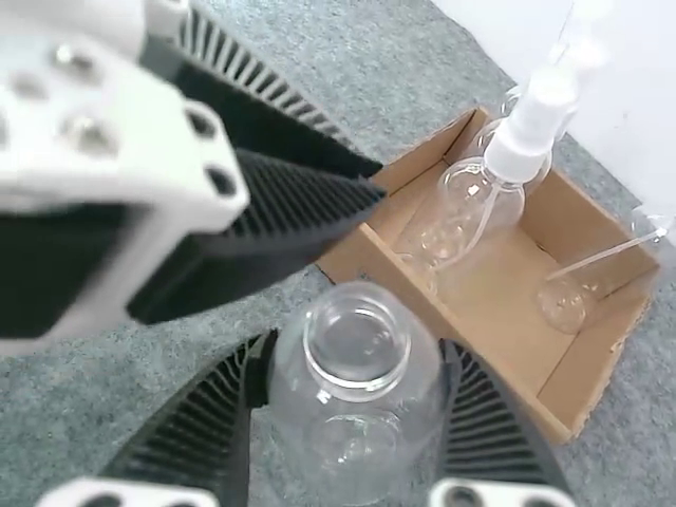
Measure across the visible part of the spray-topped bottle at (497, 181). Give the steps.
Actual size ≈ 3.7 cm
Edge pixels: (472, 157), (523, 205)
Apparent size = √((523 - 472)² + (205 - 157)²) = 70 px
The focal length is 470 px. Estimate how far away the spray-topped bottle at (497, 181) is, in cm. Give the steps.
Distance from the camera = focal length × actual size / apparent size = 470 × 3.7 / 70 = 24.8 cm
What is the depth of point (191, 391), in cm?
10.0
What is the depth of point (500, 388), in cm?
10.5
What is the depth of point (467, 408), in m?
0.101
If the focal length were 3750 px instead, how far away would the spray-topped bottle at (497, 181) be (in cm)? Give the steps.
Distance from the camera = focal length × actual size / apparent size = 3750 × 3.7 / 70 = 198.2 cm
